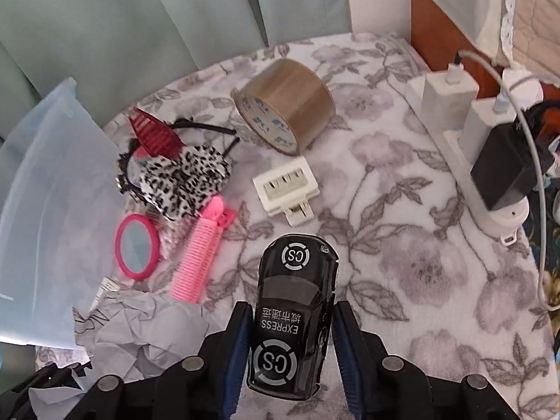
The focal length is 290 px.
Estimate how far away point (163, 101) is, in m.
0.40
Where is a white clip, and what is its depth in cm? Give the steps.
Location: (284, 189)
Edges: (277, 167), (303, 222)
Size in pixels = √((303 − 277)² + (222 − 167)²) = 61 px
True size ≈ 5.4 cm
Distance from the camera = focal length × true size / size in pixels = 290 × 5.4 / 61 = 25.7 cm
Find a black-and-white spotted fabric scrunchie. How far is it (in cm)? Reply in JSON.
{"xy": [178, 187], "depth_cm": 24.1}
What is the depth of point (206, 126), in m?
0.32
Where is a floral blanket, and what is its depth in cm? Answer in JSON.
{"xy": [448, 299], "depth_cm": 19.4}
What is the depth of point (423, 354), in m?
0.18
